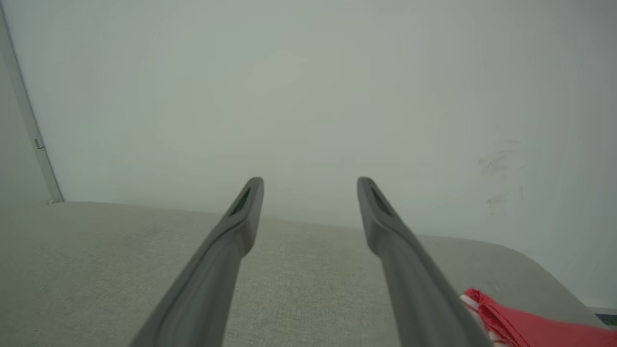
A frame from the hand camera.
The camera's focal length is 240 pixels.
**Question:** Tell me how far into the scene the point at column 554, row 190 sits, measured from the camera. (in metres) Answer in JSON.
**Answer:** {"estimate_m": 0.524}

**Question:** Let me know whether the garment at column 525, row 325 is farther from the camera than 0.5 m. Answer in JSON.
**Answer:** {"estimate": false}

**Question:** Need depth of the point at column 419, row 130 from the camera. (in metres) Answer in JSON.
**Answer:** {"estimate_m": 0.550}

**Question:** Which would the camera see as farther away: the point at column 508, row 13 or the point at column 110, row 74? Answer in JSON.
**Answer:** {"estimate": "point at column 110, row 74"}

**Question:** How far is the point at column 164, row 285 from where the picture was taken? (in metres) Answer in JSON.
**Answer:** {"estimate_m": 0.307}

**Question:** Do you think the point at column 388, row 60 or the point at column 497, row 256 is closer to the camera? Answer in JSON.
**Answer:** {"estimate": "point at column 497, row 256"}

